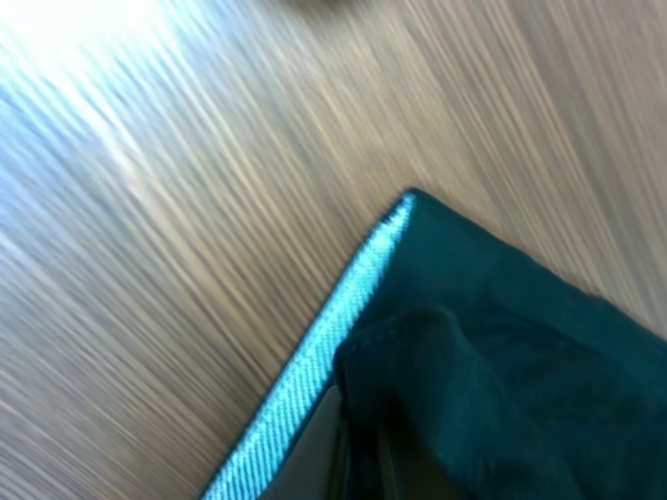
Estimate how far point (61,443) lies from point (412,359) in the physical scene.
It comes to 11.1 centimetres.

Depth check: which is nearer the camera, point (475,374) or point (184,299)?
It's point (184,299).

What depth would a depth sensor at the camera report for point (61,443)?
Its depth is about 13.6 centimetres.

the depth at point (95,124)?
Close to 12.3 centimetres.

